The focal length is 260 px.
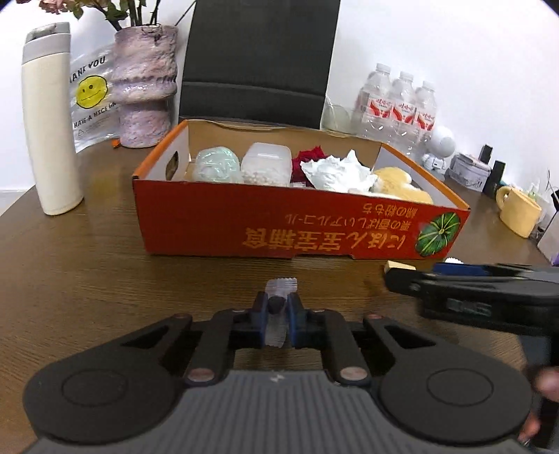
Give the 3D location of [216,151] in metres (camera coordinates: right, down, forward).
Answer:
(-0.070, -0.093, 0.277)

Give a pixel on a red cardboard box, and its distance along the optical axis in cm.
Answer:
(280,231), 20.4 cm

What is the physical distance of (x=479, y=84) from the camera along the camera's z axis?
1.511 feet

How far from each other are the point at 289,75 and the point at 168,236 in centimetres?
34.3

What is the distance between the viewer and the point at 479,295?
10.6cm

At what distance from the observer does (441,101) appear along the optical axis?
0.502 meters

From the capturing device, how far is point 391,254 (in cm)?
24.3

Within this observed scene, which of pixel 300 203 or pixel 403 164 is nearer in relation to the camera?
pixel 300 203

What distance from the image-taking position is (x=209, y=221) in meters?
0.189

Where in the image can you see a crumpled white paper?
(335,172)

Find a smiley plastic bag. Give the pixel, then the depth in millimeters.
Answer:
(90,93), 369 millimeters

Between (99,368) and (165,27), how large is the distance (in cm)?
49.2

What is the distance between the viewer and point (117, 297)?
16.5 cm

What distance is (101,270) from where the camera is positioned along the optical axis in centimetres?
18.2

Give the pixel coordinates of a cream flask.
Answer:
(48, 123)

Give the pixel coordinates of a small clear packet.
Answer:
[280, 289]

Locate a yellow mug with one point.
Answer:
(516,212)

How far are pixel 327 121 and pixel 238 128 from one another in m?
0.231

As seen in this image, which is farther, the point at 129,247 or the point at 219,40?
the point at 219,40

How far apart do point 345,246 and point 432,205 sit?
3.60 inches

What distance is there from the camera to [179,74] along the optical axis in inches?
16.79

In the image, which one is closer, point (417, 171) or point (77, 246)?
point (77, 246)

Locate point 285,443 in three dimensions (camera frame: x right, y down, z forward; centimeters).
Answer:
(0.1, 3.9, 3.7)
